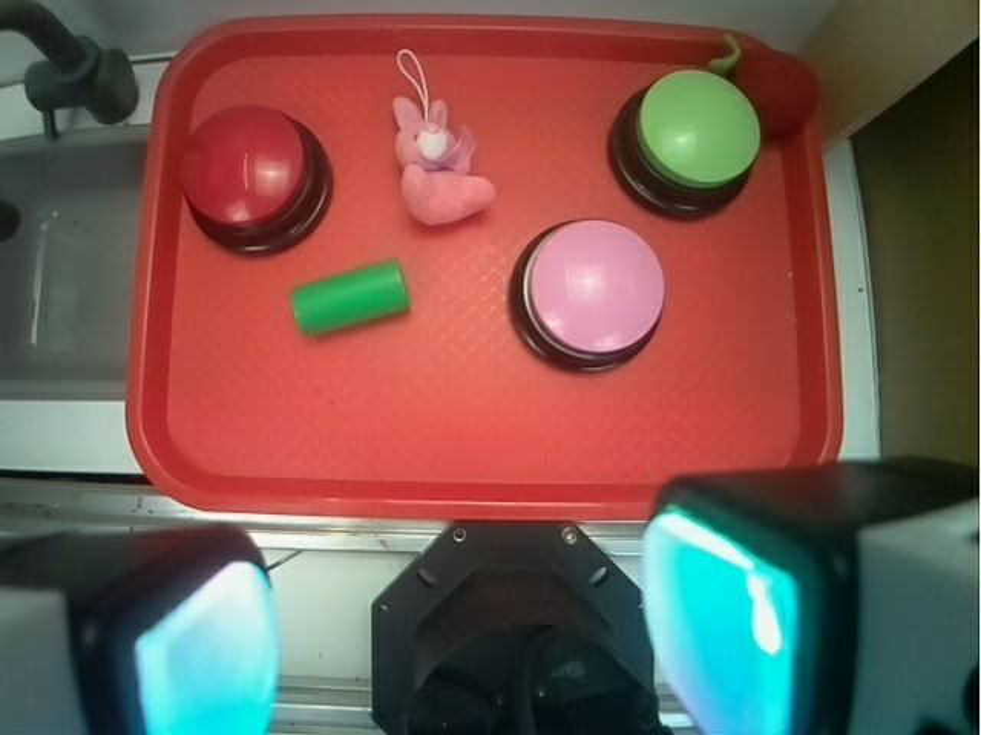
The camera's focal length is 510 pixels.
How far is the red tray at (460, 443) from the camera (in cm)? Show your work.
Real size: about 40.7 cm
Edge pixels: (138, 264), (831, 271)
Size in pixels = sqrt((831 - 138)^2 + (271 - 264)^2) = 693 px
Distance from the camera = focal length * real size / size in pixels = 510 * 40.7 / 693 = 30.0 cm
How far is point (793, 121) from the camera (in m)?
0.291
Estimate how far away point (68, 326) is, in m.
0.300
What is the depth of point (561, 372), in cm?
29.8
